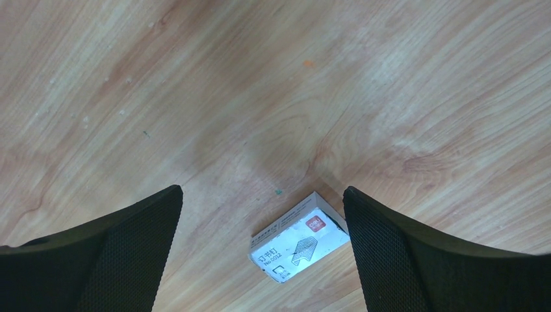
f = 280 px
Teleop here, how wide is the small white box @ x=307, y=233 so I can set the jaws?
3.2 cm
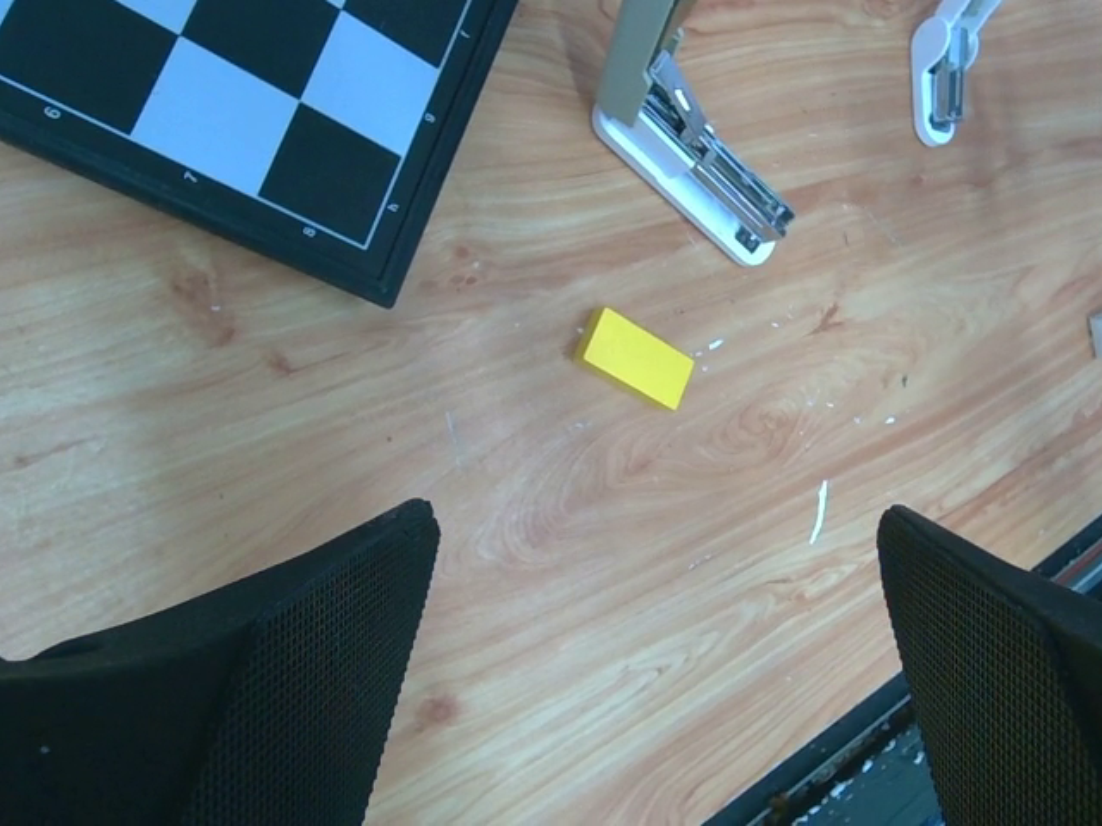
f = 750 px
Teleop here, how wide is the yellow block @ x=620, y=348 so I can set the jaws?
2.4 cm
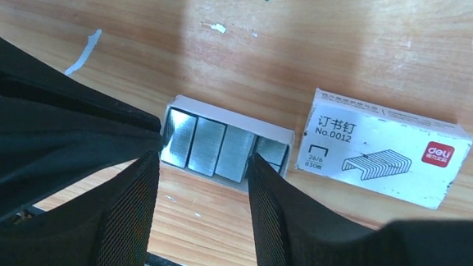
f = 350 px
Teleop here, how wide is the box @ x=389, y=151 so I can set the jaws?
3.2 cm
